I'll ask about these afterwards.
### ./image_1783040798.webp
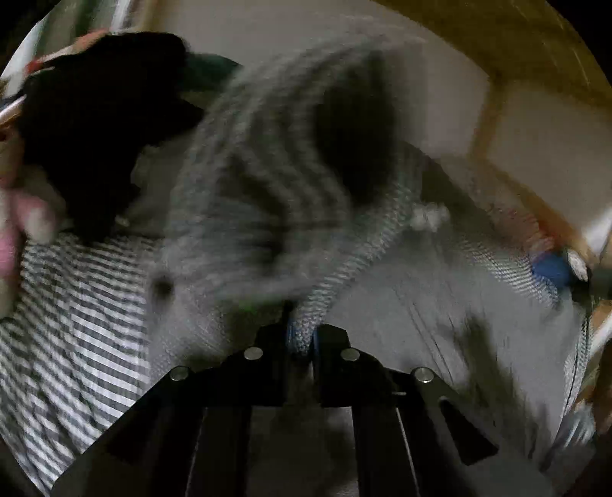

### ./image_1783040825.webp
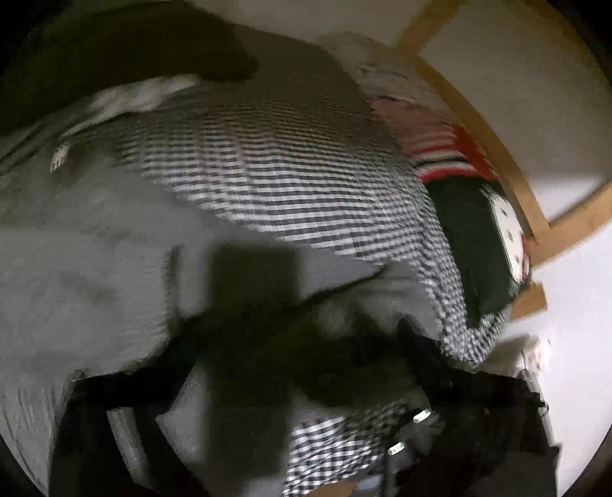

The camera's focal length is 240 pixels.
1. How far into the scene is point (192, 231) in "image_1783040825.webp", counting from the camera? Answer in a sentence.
Looking through the camera, point (192, 231) in "image_1783040825.webp" is about 7.7in away.
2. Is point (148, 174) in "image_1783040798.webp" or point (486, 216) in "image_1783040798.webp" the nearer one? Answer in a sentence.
Between point (148, 174) in "image_1783040798.webp" and point (486, 216) in "image_1783040798.webp", the lens is nearest to point (148, 174) in "image_1783040798.webp".
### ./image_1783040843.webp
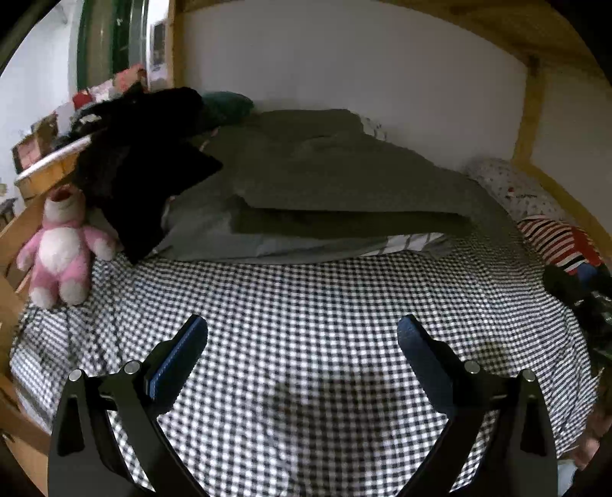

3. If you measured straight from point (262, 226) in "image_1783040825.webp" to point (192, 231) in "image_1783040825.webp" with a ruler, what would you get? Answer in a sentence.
Measured in 3D, the distance from point (262, 226) in "image_1783040825.webp" to point (192, 231) in "image_1783040825.webp" is 2.9in.
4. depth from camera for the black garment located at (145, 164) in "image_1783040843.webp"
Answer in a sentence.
The distance between the lens and the black garment located at (145, 164) in "image_1783040843.webp" is 16.5in.
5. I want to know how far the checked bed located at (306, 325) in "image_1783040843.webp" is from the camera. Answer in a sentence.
The range from the camera to the checked bed located at (306, 325) in "image_1783040843.webp" is 14.5in.
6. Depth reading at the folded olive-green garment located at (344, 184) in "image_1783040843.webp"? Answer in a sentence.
The folded olive-green garment located at (344, 184) in "image_1783040843.webp" is at a depth of 17.2in.
